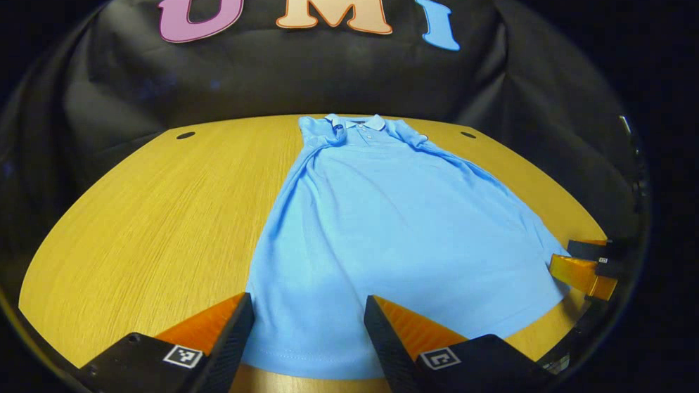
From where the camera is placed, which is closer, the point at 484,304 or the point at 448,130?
the point at 484,304

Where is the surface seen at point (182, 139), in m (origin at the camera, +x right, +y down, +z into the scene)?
(-0.399, -0.172, 0.425)

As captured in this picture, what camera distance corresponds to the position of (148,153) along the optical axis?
1.154ft

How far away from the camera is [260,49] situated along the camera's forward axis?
1.477ft

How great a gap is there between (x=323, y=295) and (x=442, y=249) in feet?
0.41

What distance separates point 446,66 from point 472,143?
12.83 inches

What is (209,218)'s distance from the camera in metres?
0.20

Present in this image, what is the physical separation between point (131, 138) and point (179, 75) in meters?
0.29

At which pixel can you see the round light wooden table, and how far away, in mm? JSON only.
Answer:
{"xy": [157, 223], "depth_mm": 185}

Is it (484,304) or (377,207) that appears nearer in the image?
(484,304)

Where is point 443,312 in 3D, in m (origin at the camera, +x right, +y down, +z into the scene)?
(0.079, 0.100, 0.145)

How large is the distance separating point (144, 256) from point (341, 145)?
1.133ft

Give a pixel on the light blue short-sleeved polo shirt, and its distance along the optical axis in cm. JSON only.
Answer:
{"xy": [389, 237], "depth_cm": 21.0}

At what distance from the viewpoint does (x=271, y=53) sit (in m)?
0.47

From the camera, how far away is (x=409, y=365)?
6.8 centimetres

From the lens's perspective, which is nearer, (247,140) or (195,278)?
(195,278)

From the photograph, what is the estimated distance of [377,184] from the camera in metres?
0.29

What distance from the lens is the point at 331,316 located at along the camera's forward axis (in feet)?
0.45

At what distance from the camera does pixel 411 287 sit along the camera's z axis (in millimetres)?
164
